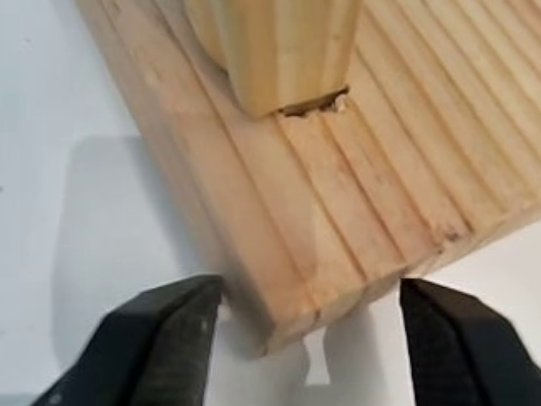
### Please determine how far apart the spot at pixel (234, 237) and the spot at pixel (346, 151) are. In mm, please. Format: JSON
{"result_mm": 31}

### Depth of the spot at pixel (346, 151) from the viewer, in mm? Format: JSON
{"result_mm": 107}

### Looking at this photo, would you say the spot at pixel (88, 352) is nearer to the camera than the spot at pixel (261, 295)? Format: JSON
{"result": true}

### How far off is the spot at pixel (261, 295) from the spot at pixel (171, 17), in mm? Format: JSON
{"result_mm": 62}

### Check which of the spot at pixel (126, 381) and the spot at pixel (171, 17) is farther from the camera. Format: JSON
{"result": "spot at pixel (171, 17)"}

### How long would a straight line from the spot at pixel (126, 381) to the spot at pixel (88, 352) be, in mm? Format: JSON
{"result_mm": 8}

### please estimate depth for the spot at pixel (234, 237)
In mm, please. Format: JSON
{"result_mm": 95}

